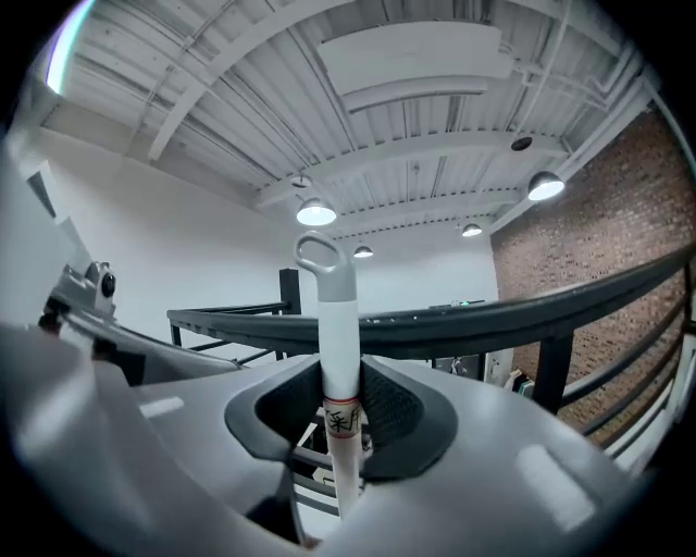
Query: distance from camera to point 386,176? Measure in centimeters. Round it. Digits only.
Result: 275
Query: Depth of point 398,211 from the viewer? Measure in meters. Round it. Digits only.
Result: 3.71
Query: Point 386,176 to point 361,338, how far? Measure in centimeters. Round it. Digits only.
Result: 323
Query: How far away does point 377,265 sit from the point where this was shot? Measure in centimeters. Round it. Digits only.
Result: 553
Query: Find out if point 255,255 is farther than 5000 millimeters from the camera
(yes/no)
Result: no
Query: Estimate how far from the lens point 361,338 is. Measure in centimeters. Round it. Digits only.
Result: 26
